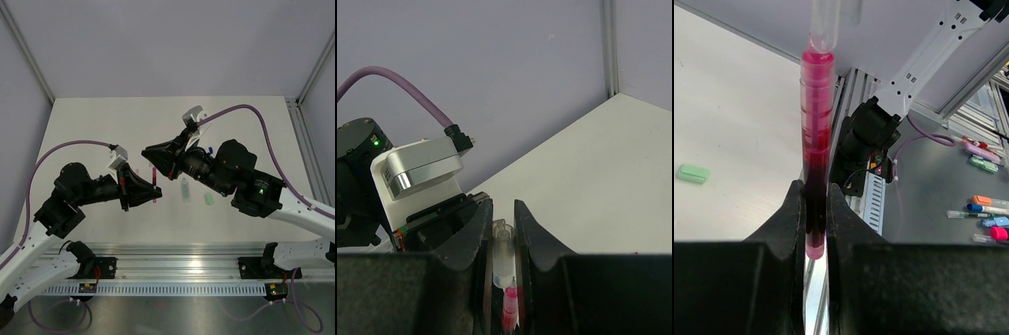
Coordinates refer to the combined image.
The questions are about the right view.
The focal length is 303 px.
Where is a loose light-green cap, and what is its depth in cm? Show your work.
Pixel: (693, 173)
Edges: (677, 171), (708, 177)
Span in pixels = √((708 − 677)² + (177 − 171)²) = 32 px
True span ≈ 4.5 cm
Depth = focal length × true span / span in pixels = 303 × 4.5 / 32 = 42.6 cm
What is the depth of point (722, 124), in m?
0.546
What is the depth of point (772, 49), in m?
0.792
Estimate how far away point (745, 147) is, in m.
0.537
